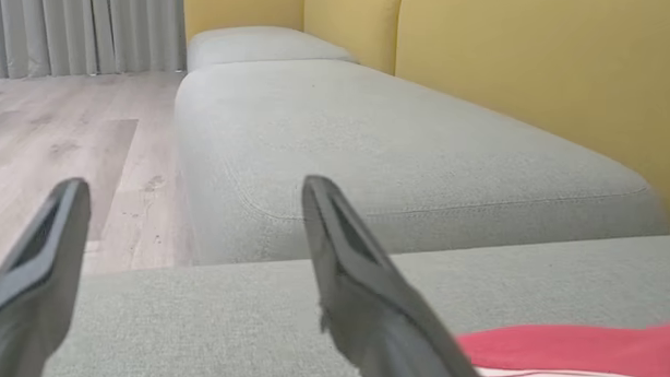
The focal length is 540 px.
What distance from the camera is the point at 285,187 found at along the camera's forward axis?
659 mm

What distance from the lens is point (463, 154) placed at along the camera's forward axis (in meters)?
0.765

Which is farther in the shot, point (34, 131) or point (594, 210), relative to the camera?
point (34, 131)

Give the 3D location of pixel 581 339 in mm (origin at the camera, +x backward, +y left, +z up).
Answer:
(-310, -120, -75)

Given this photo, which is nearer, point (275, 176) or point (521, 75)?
point (275, 176)

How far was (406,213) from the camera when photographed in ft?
2.134

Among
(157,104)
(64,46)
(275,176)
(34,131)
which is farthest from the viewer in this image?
(64,46)

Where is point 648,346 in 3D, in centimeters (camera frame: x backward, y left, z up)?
(-30.5, -14.8, -7.6)

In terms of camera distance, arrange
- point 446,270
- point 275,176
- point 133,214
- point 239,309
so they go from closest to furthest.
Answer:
point 239,309, point 446,270, point 275,176, point 133,214

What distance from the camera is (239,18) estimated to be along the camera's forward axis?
2703mm

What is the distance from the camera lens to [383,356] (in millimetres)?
74

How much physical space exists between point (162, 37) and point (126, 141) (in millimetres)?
1713

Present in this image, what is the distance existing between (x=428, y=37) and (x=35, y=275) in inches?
58.95

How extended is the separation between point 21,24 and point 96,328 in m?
3.554

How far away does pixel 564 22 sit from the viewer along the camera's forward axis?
98.4 centimetres

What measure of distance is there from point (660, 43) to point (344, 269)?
0.870m

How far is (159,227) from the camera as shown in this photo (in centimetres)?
127.1

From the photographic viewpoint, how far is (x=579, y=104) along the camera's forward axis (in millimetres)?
961

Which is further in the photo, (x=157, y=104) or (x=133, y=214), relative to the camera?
(x=157, y=104)

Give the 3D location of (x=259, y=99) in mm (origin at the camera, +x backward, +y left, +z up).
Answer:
(-1039, 146, 174)

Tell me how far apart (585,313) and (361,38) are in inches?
64.57

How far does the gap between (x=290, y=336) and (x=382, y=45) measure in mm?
1524

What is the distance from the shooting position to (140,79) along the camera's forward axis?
316.7cm
